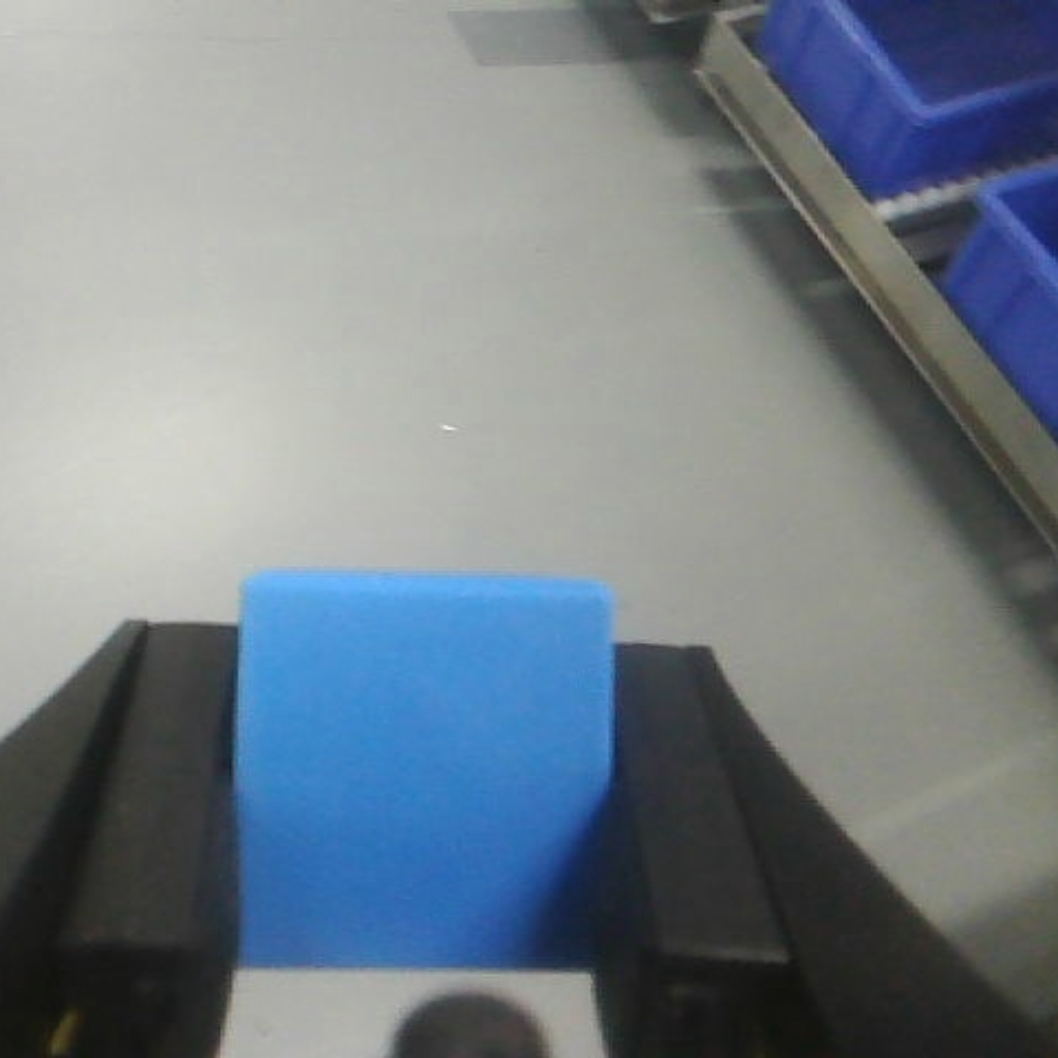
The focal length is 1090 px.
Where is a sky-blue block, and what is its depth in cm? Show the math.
Position in the image: (424, 715)
Edges: (424, 576), (424, 966)
Apparent size = 966 − 576 = 390 px
True size ≈ 3.9 cm
Distance = focal length × true size / apparent size = 1090 × 3.9 / 390 = 10.9 cm
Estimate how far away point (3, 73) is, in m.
1.570
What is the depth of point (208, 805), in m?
0.091
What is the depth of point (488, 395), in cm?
147.2
